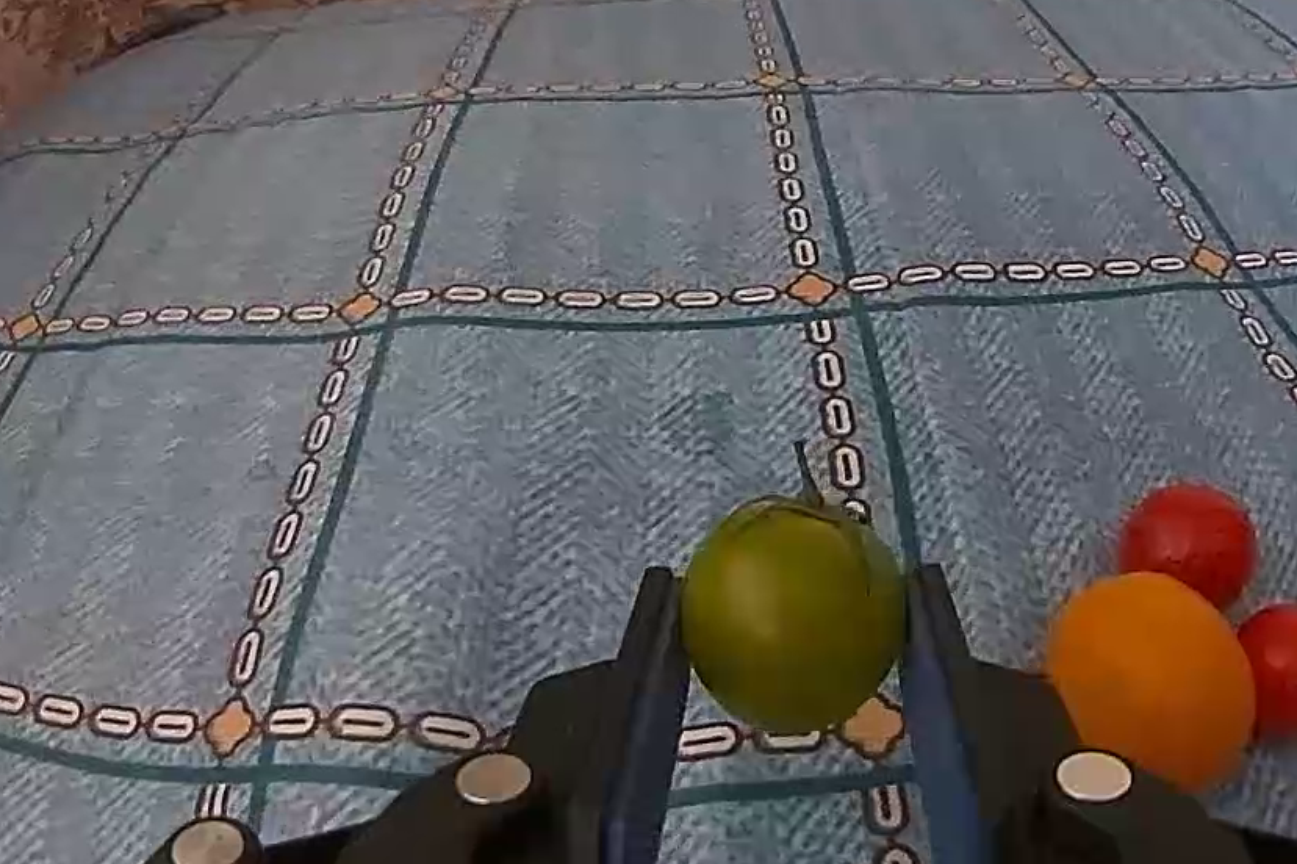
Would the green fruit at (789,598) be narrow enough for fingers opened to 46 millimeters?
yes
left or right: which way should the orange fruit at (1155,675) move to be centred horizontally in the shot?
left
Moving the green fruit at (789,598) toward the small red tomato at (1293,647): is that a move to the left or to the right in this view?
right
The green fruit at (789,598) stays put while the small red tomato at (1293,647) is moved to it. Is that move closer to the camera or farther from the camera?
closer
